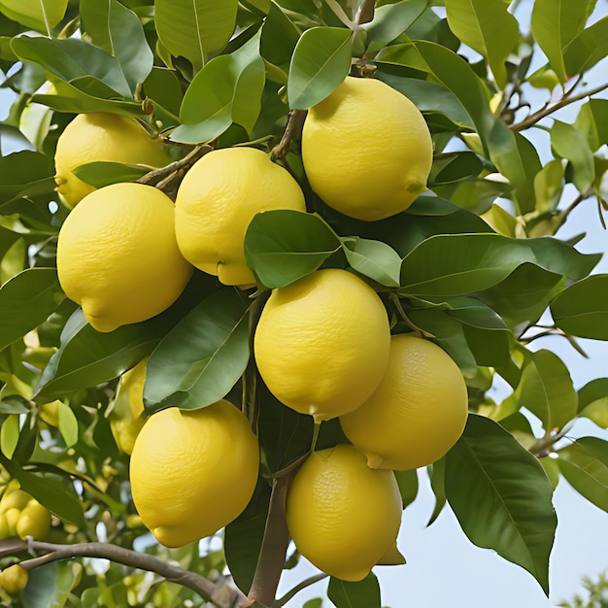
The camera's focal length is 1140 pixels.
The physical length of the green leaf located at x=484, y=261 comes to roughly 10.4 centimetres.
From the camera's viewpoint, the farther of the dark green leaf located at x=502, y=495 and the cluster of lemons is the dark green leaf.
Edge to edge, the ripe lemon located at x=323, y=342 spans 7.4 centimetres.
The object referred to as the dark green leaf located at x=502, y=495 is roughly 11.5 centimetres long.
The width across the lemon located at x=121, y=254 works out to 7.2 centimetres.
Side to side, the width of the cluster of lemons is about 24.1 centimetres.
